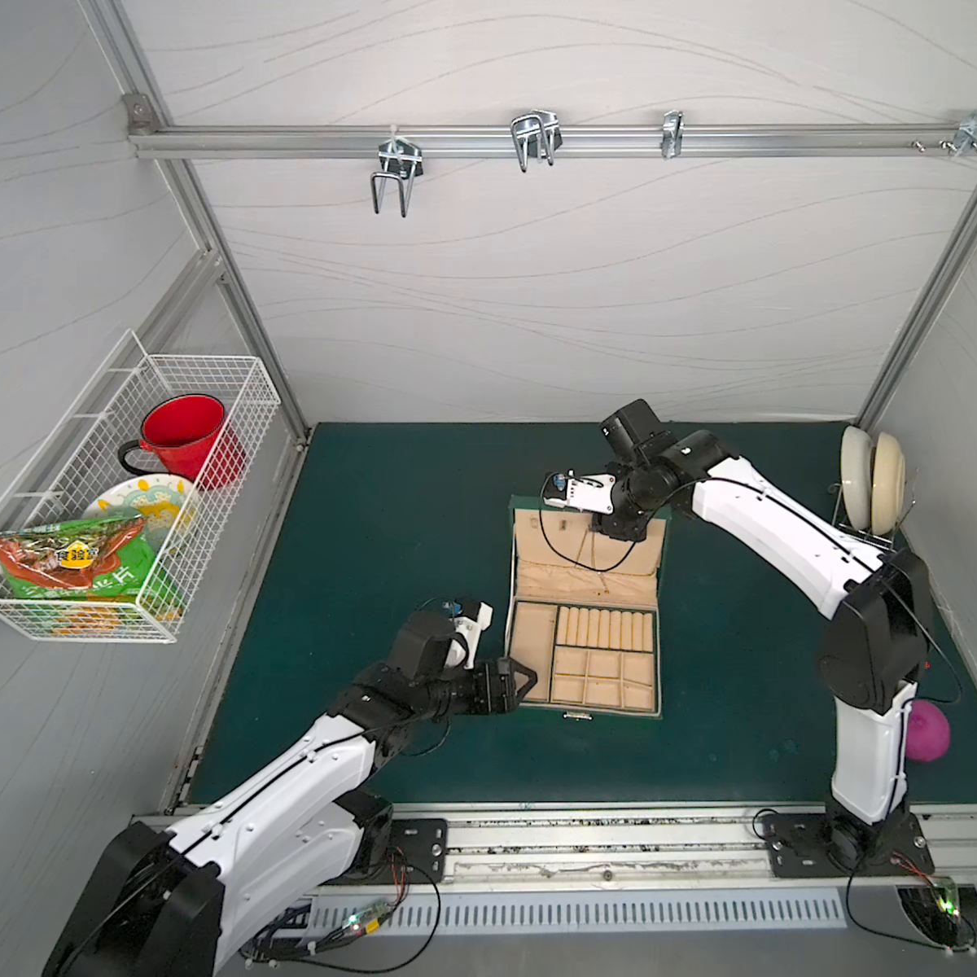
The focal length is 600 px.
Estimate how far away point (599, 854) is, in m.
0.764
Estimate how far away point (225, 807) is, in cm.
47.5
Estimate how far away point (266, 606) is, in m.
0.980
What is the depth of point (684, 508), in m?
0.635
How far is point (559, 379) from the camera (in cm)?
119.7
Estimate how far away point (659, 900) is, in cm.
72.2
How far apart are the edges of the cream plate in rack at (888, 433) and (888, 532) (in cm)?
16.3
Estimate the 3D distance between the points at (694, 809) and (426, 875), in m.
0.351
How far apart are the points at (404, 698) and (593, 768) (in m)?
0.311
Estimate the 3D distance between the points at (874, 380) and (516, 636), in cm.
86.9
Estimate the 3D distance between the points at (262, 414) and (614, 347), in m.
0.631
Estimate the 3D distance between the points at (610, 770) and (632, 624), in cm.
20.1
